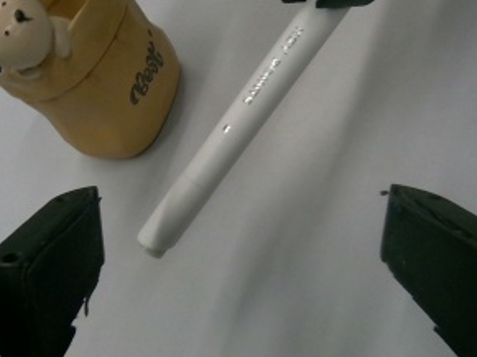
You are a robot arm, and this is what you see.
Guess the length of the white pen at (314, 22). -> About 3.6 inches.
What's the range from the camera to the white pen at (314, 22)? -> About 4.2 inches.
Looking at the white pen at (314, 22), how wide is it? -> About 0.4 inches.
